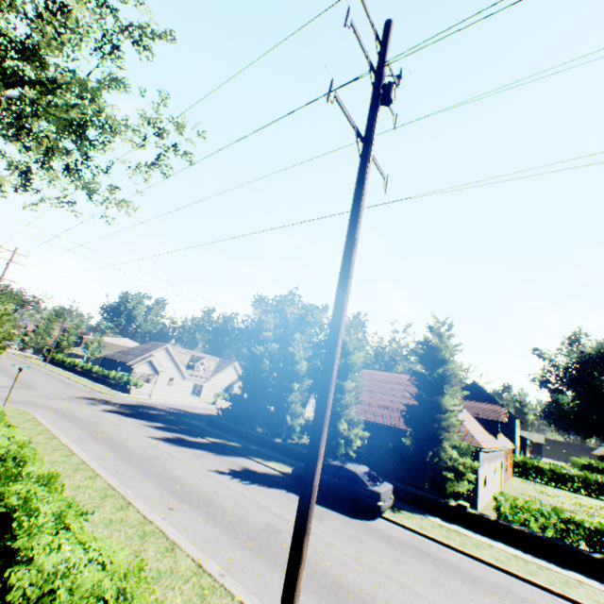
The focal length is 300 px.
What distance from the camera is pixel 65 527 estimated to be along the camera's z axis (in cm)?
510

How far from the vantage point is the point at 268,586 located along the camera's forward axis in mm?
7113

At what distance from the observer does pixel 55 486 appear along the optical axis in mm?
6320

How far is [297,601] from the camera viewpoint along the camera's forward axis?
11.5 ft

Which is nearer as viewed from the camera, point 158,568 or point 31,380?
point 158,568

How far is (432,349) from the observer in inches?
741

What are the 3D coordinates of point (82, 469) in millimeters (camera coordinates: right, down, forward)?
(-8208, 6266, 11297)

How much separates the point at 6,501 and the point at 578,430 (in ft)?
295

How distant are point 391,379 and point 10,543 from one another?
84.4 feet

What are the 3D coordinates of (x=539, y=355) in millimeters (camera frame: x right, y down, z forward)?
(55114, 12381, 70125)

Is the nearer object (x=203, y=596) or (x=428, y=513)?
(x=203, y=596)

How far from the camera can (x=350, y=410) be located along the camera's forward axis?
20.8m

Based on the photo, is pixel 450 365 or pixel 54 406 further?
pixel 54 406

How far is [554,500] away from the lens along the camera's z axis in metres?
25.9

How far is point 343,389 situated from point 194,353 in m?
45.0

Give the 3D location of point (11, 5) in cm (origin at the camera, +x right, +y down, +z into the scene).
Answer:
(-1133, -1159, 1179)

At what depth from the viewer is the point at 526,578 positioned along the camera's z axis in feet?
33.1

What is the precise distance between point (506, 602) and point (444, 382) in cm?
1017

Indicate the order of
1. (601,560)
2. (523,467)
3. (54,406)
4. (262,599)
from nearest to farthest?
1. (262,599)
2. (601,560)
3. (54,406)
4. (523,467)

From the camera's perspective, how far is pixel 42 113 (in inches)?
540

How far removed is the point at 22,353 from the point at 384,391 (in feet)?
280

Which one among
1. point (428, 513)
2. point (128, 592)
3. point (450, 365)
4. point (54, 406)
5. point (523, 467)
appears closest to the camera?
point (128, 592)

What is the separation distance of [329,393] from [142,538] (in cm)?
751
